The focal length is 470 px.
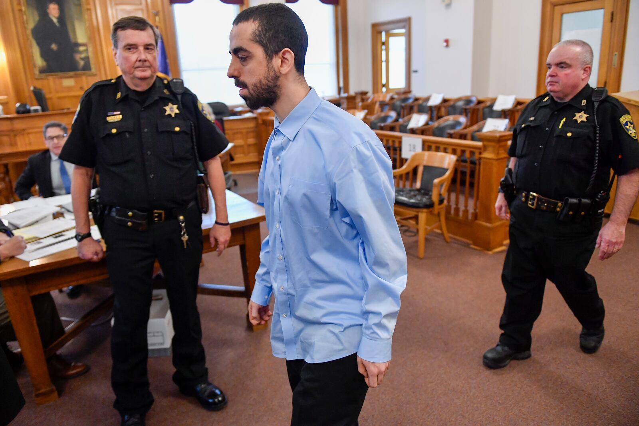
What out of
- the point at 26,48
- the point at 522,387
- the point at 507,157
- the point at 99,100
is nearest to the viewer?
the point at 99,100

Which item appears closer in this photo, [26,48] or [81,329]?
[81,329]

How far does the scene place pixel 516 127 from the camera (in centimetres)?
221

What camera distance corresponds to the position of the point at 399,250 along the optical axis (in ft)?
3.38

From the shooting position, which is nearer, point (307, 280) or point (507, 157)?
point (307, 280)

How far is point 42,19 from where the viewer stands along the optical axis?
8273mm

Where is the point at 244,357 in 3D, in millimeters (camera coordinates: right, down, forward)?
(-410, 791, 2551)

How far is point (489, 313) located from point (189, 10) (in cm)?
946

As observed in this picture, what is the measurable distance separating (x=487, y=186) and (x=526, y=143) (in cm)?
164

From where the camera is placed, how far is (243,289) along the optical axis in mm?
2865

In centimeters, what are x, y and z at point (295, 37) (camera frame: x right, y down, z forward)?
(-5, -38, 101)

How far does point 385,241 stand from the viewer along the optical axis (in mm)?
1003

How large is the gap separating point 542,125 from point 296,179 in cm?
150

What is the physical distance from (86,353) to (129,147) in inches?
59.4

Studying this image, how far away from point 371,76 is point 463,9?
144 inches

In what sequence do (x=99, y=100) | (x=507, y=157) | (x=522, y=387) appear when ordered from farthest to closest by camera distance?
(x=507, y=157), (x=522, y=387), (x=99, y=100)

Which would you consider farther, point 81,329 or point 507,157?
point 507,157

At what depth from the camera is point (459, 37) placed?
875cm

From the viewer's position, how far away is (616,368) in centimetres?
226

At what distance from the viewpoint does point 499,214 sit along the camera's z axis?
2.40m

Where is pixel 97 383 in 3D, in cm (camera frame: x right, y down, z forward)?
(-114, 87, 239)

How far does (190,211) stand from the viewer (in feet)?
6.36

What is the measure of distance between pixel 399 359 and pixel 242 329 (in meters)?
0.98
